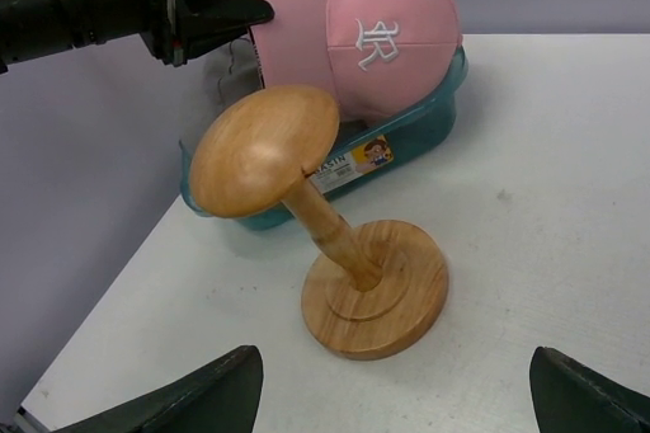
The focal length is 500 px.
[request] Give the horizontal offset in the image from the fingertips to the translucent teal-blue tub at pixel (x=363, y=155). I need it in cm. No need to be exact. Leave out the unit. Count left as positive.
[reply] 3
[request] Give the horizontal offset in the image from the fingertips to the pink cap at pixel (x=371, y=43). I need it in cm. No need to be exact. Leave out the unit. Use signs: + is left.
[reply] 2
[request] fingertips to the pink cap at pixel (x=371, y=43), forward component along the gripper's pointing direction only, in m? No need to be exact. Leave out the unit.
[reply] 0.40
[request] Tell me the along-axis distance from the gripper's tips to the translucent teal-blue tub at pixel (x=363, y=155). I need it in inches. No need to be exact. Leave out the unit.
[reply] 15
